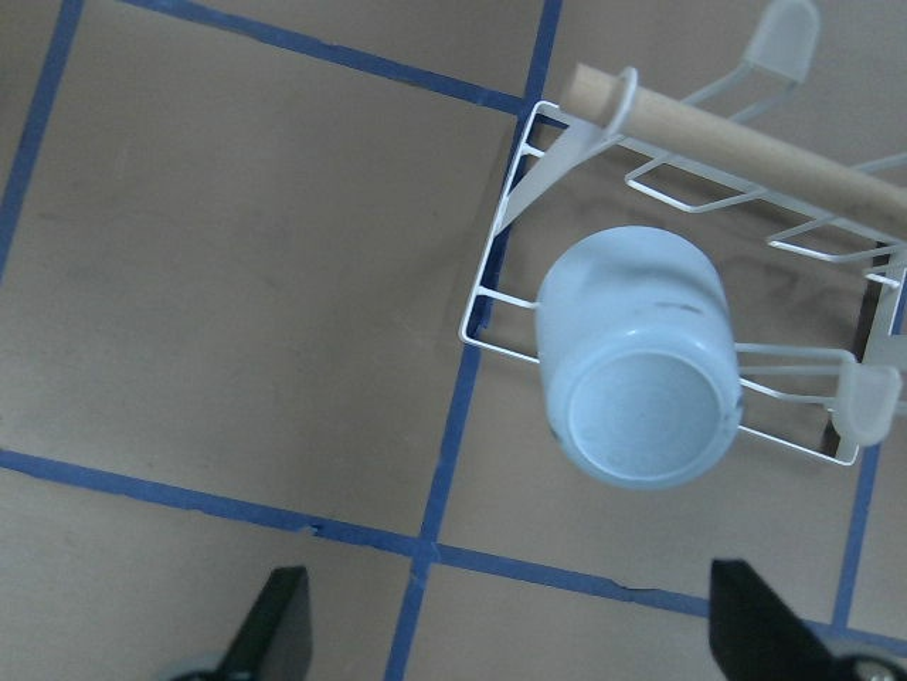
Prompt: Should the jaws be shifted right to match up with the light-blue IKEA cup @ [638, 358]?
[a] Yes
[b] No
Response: [a] Yes

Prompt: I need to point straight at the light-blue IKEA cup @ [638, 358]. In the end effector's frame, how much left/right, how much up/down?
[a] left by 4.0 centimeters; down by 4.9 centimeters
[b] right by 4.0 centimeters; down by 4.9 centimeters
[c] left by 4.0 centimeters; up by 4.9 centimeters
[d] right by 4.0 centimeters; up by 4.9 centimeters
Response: [d] right by 4.0 centimeters; up by 4.9 centimeters

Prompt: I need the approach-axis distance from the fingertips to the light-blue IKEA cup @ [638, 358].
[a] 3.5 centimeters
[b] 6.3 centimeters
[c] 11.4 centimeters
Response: [a] 3.5 centimeters

